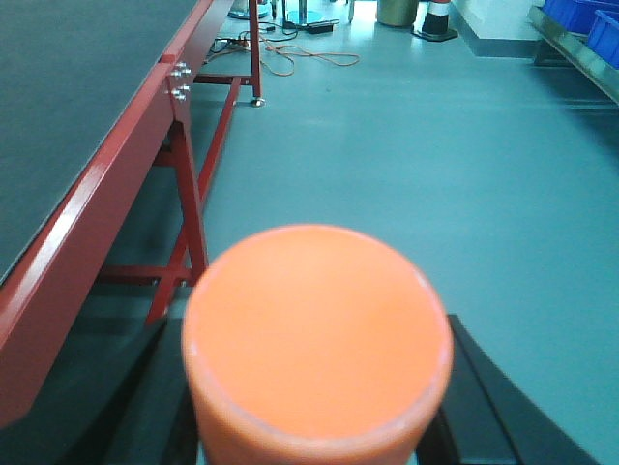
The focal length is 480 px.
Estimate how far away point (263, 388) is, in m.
0.078
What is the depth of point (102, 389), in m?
0.085
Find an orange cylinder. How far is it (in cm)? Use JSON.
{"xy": [317, 334], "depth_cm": 8.6}
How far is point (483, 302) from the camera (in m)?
1.486
